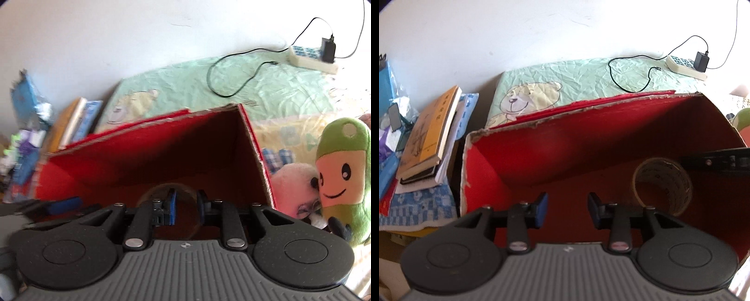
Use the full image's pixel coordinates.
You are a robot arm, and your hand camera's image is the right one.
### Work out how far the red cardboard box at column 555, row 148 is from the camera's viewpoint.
19.5 centimetres

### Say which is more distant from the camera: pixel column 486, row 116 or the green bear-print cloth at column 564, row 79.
pixel column 486, row 116

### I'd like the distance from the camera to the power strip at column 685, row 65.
43.5 centimetres

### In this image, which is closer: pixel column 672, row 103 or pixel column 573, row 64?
pixel column 672, row 103

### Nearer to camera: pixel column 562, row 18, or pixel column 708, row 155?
pixel column 708, row 155

